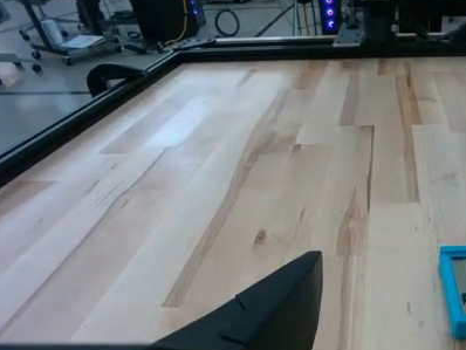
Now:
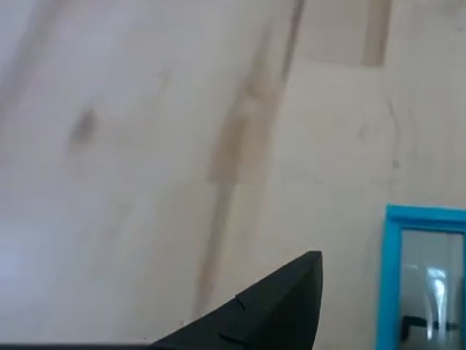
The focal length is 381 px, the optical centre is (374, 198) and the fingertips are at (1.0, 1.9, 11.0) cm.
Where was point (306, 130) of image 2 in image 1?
[385, 230]
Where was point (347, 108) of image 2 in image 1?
[405, 220]
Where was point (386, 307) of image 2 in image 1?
[452, 287]
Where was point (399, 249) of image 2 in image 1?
[452, 267]
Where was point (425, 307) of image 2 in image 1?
out of view
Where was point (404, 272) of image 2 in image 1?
[456, 276]
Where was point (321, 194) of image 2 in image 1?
[401, 256]
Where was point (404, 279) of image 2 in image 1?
[457, 278]
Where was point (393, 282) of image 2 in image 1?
[452, 280]
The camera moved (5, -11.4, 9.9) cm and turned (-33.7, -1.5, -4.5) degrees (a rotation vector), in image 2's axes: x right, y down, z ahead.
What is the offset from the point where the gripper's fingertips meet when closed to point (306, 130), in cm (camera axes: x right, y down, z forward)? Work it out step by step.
In image 1: (385, 230)
Lens distortion: small
With the camera's turn undone = (385, 230) rotated by (33.7, 1.5, 4.5) degrees = (404, -11)
Shift in y = -11 − 130 = -141 px
Pixels from centre = -11 − 198 = -209 px
Depth = (focal length × move down − pixels from centre × move ahead) ÷ shift = (381 × (-11.4) − (-209) × 9.9) ÷ (-141) = (-4343.4 − (-2069.1)) ÷ (-141) = -2274.3 ÷ (-141) = 16.1 cm
Right of the camera = (x − centre x) × depth ÷ focal length = (306 − 374) × 16.1 ÷ 381 = -2.9 cm
Down from the camera = (y − centre y) × depth ÷ focal length = (130 − 198) × 16.1 ÷ 381 = -2.9 cm
From the fingertips = (right, down, depth) − fingertips = (-2.9, -2.9, 16.1) − (1.0, 1.9, 11.0) = (-3.9, -4.8, 5.1) cm
Is that point where the fingertips would close? no
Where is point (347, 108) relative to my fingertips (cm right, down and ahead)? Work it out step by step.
In image 1: (405, 220)
Lens distortion: small
With the camera's turn undone = (405, 220) rotated by (33.7, 1.5, 4.5) degrees = (429, -22)
Shift in y = -22 − 108 = -130 px
Pixels from centre = -22 − 198 = -220 px
Depth = (focal length × move down − pixels from centre × move ahead) ÷ shift = (381 × (-11.4) − (-220) × 9.9) ÷ (-130) = (-4343.4 − (-2178)) ÷ (-130) = -2165.4 ÷ (-130) = 16.7 cm
Right of the camera = (x − centre x) × depth ÷ focal length = (347 − 374) × 16.7 ÷ 381 = -1.2 cm
Down from the camera = (y − centre y) × depth ÷ focal length = (108 − 198) × 16.7 ÷ 381 = -3.9 cm
From the fingertips = (right, down, depth) − fingertips = (-1.2, -3.9, 16.7) − (1.0, 1.9, 11.0) = (-2.2, -5.8, 5.7) cm
Is that point where the fingertips would close? no
